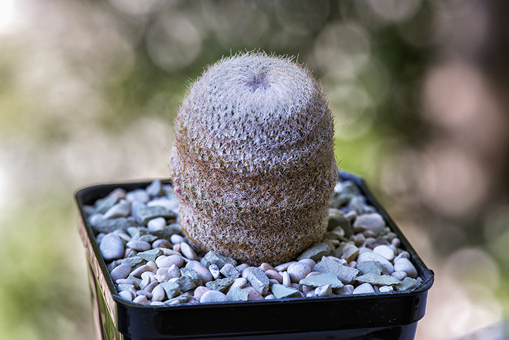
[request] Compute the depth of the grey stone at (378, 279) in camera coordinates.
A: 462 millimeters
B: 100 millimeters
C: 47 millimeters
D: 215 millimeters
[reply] D
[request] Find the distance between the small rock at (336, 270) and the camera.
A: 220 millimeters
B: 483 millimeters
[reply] A
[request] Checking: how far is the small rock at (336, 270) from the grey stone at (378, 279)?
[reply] 12 millimeters
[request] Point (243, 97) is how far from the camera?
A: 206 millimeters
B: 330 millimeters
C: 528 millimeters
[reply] A
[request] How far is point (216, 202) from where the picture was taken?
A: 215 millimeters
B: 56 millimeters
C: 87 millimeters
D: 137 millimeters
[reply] A
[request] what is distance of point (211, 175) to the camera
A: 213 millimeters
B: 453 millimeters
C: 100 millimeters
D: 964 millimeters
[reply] A
